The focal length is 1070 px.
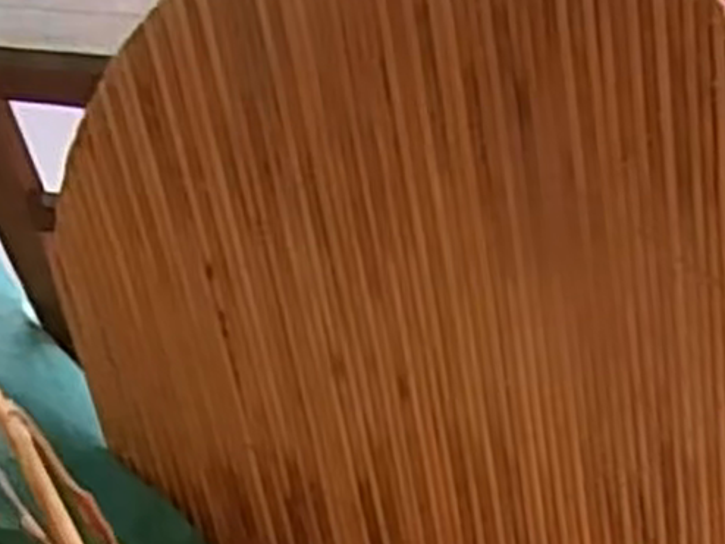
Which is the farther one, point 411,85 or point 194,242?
point 194,242

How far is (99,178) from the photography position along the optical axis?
2.524 ft

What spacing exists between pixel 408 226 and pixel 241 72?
0.147 meters

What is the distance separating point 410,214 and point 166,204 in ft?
0.580

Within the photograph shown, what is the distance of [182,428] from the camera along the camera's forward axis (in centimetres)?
85.4

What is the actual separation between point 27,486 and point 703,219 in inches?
19.97

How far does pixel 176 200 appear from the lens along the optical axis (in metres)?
0.767

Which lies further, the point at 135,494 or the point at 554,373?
the point at 135,494

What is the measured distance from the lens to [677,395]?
716 mm

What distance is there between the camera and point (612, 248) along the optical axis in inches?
26.90

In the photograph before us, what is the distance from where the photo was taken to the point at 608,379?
0.726m

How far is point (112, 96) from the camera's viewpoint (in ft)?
2.438

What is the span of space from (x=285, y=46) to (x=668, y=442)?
37.3cm

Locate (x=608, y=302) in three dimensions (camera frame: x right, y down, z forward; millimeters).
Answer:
(163, 21, 699)

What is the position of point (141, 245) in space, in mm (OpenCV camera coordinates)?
(-158, -18, 788)

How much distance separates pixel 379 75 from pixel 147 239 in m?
0.217

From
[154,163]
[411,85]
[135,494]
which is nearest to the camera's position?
[411,85]

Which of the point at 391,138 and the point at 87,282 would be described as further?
the point at 87,282

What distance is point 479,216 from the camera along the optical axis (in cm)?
70.3

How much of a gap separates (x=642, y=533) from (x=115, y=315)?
1.402ft

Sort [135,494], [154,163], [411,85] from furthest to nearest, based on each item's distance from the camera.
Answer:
[135,494] > [154,163] > [411,85]

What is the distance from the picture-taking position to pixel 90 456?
2.782 feet

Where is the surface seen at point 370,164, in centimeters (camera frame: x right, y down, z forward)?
(0.6, -7.0, 71.4)
